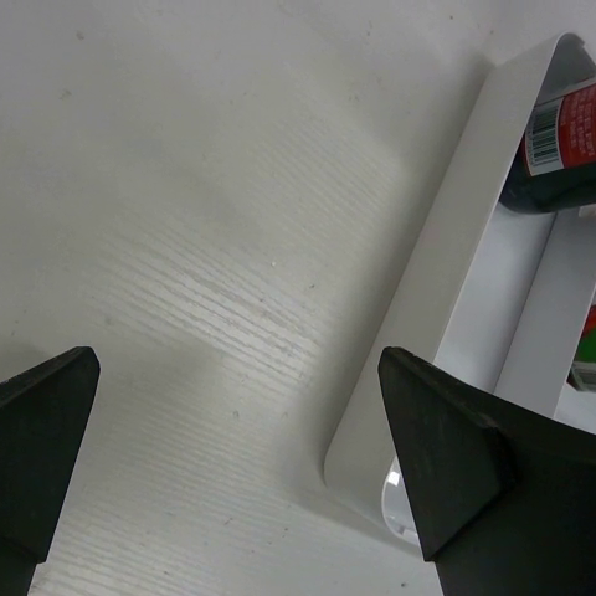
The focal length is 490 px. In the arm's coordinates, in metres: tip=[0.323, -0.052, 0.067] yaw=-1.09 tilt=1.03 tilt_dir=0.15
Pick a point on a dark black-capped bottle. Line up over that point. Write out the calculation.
Dark black-capped bottle: pixel (587, 149)
Going straight down, the gripper lands at: (177, 353)
Offset right in the picture ≈ 0.179 m
Offset up in the picture ≈ 0.095 m
Picture right, in the arm's axes = (cos(yaw), sin(yaw)) = (cos(-1.09), sin(-1.09)) = (0.462, -0.887)
Picture up, in the arm's axes = (-sin(yaw), cos(yaw)) = (0.887, 0.462)
Move = offset right × picture right + offset up × picture up = 0.179 × (0.462, -0.887) + 0.095 × (0.887, 0.462) = (0.167, -0.115) m
New position = tip + move = (0.323, -0.052) + (0.167, -0.115) = (0.490, -0.167) m
Length of the move = √(0.167² + (-0.115)²) = 0.203 m
Lined up already (within 0.02 m)? 0.203 ≥ 0.02, so no
